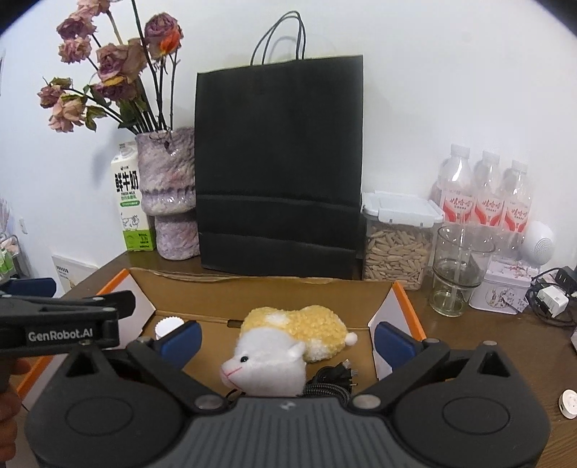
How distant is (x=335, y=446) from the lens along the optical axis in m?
0.042

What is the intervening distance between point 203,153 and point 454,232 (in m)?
0.386

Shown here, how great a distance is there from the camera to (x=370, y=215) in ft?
1.111

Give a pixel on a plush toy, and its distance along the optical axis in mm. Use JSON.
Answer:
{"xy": [284, 341], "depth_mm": 194}

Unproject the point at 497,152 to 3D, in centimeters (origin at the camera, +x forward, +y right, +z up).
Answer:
(32.9, 35.8, 18.5)

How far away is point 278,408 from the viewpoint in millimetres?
54

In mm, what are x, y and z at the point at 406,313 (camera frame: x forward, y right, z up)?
(230, 109, -50)

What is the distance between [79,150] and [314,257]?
2.511ft

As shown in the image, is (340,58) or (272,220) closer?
(340,58)

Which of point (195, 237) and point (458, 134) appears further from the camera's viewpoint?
point (195, 237)

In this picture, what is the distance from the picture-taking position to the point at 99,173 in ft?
1.912

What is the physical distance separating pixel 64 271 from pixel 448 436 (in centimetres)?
131.1

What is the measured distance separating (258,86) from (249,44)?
16.0 centimetres

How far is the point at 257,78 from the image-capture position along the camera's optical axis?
0.305 meters

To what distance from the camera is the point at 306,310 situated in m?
0.256

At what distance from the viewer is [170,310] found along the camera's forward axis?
320 mm

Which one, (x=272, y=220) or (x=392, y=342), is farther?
(x=272, y=220)

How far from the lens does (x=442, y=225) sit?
1.084ft
